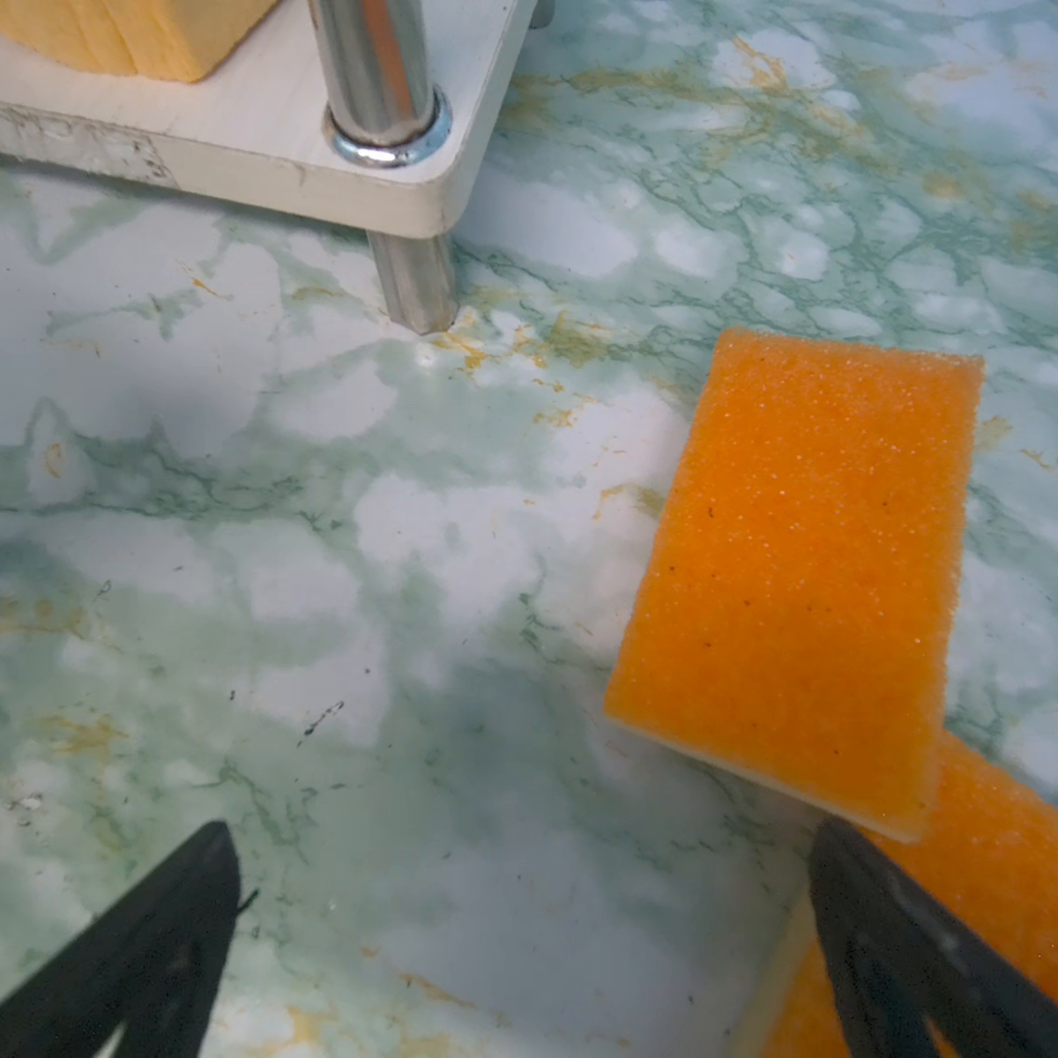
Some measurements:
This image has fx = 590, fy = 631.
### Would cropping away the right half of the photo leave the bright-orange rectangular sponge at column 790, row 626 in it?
no

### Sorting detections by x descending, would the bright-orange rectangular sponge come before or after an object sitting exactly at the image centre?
before

